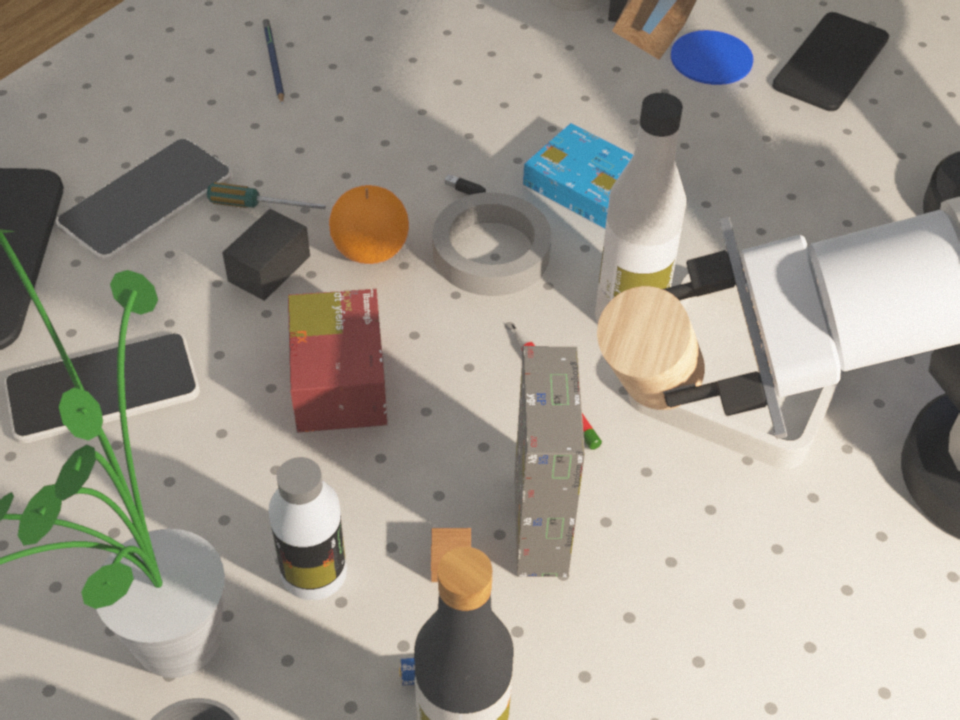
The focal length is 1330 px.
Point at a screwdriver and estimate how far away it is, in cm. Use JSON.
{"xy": [247, 197], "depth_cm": 121.0}
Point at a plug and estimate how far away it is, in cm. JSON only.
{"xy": [464, 185], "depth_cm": 123.3}
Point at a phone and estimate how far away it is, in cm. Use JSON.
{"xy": [142, 199], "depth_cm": 121.7}
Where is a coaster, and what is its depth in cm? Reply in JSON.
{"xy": [712, 57], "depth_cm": 137.0}
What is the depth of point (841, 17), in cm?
141.0
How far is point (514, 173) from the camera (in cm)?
126.0
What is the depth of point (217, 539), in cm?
99.9
